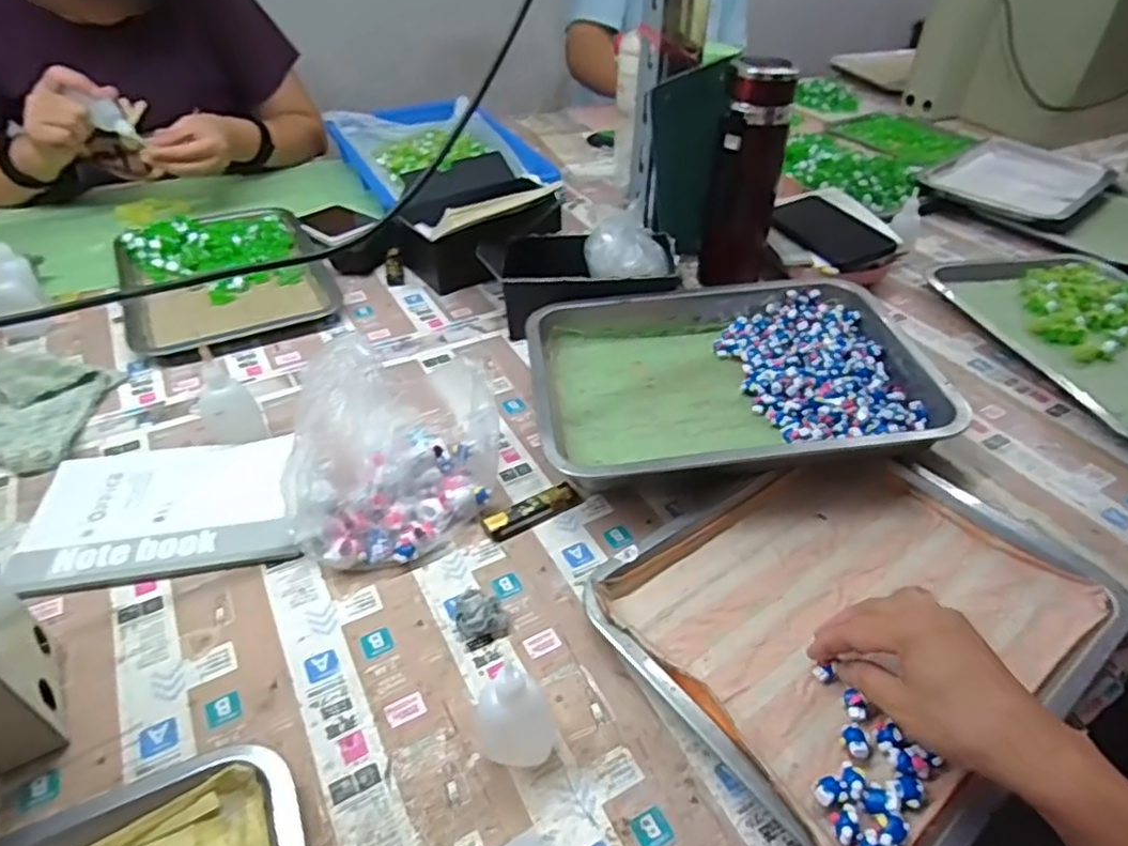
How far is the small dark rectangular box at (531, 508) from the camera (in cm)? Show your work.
Endpoints: (485, 532), (577, 492)
True span ~ 8.0 cm
Apparent span = sqrt((577 - 485)**2 + (532 - 492)**2) = 100 px
Focal length ~ 680 px
Depth = focal length * true span / apparent span = 680 * 8.0 / 100 = 54.4 cm
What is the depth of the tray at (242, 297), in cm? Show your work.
Endpoints: (122, 312), (331, 274)
True span ~ 24.8 cm
Apparent span = sqrt((331 - 122)**2 + (312 - 274)**2) = 212 px
Depth = focal length * true span / apparent span = 680 * 24.8 / 212 = 79.5 cm
